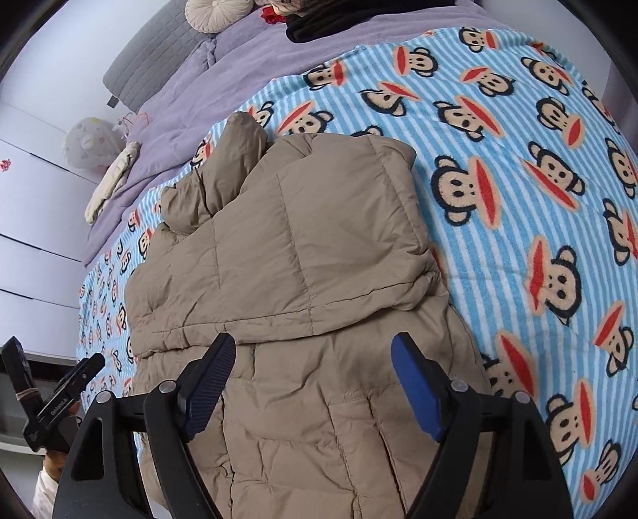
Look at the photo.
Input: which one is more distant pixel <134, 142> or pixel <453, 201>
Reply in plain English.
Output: Of the two, pixel <134, 142> and pixel <453, 201>, the farther is pixel <134, 142>.
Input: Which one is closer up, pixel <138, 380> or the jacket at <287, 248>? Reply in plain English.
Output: Between pixel <138, 380> and the jacket at <287, 248>, the lens is nearest to the jacket at <287, 248>.
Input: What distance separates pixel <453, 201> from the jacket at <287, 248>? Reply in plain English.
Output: The direct distance between pixel <453, 201> and the jacket at <287, 248> works out to 16.3 cm.
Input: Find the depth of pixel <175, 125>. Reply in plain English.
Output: In this image, the depth of pixel <175, 125> is roughly 58.6 cm.
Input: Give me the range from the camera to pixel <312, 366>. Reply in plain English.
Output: Looking through the camera, pixel <312, 366> is about 20.0 cm away.
